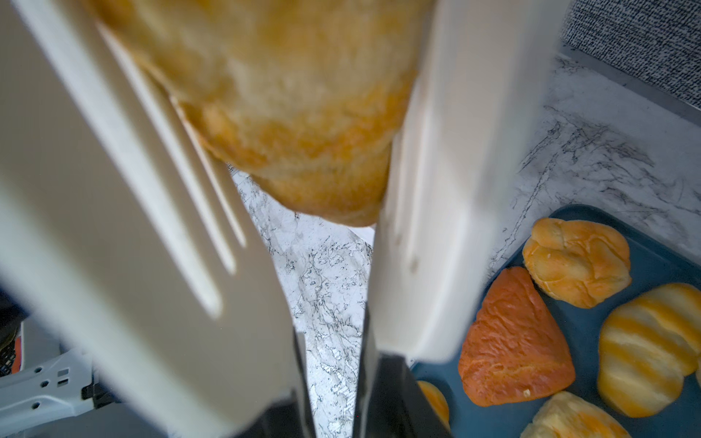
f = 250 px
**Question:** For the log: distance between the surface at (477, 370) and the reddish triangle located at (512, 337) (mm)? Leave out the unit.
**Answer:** 50

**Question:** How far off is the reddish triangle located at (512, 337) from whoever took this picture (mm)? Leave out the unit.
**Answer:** 252

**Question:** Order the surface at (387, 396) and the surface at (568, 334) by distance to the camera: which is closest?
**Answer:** surface at (387, 396)

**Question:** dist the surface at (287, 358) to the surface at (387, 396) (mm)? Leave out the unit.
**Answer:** 37

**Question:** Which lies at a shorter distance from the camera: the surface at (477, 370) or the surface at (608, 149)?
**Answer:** surface at (477, 370)

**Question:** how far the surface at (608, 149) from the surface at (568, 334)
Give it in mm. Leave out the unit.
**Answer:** 223

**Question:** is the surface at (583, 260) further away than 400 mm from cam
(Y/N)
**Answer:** N

